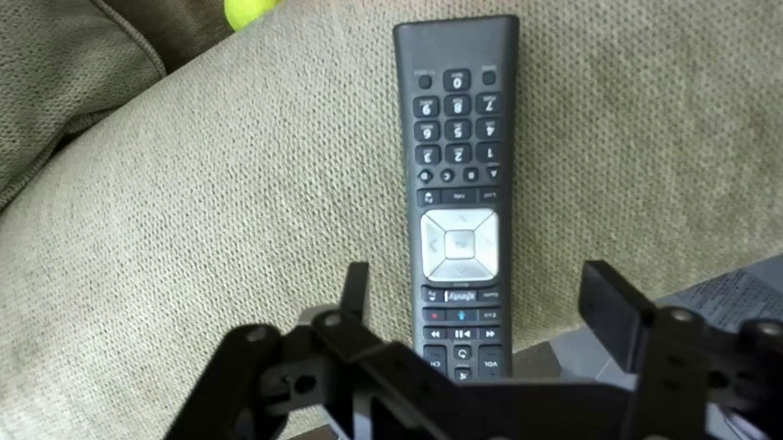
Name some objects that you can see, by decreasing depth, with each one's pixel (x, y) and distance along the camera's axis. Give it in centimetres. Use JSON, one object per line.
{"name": "beige couch", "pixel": [243, 184], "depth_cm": 23.1}
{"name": "black remote control", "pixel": [457, 77], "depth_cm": 17.6}

